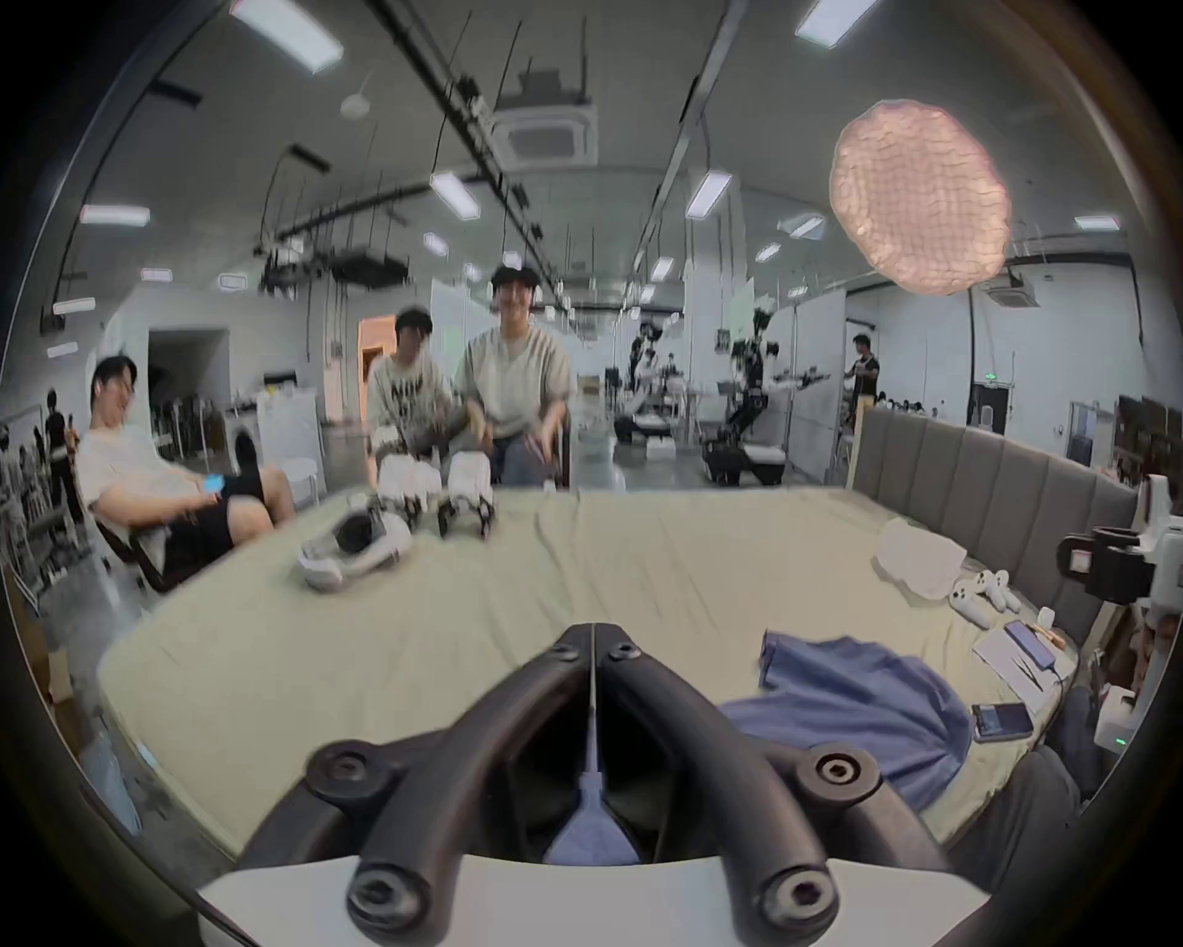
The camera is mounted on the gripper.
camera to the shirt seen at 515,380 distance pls 1.49 m.
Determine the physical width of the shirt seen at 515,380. 0.45 m.
